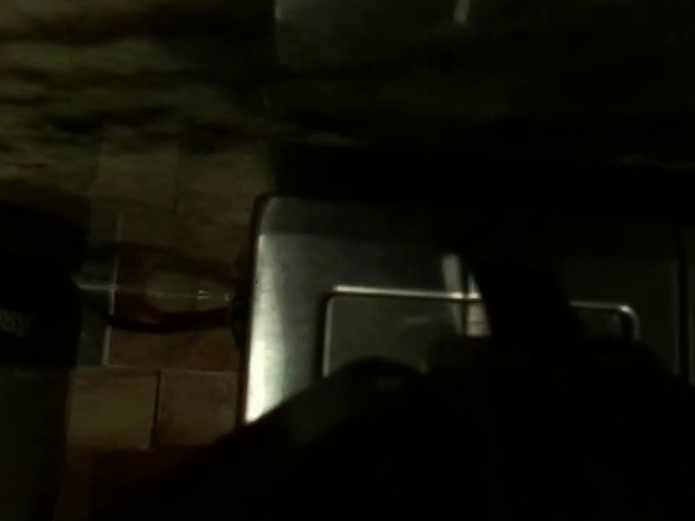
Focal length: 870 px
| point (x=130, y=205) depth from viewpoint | 27.8cm |
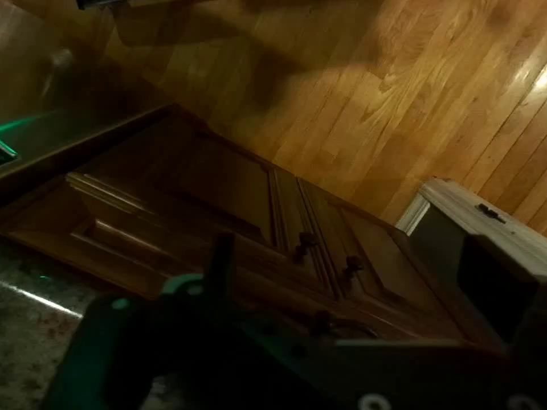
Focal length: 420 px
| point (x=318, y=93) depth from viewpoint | 123.3cm |
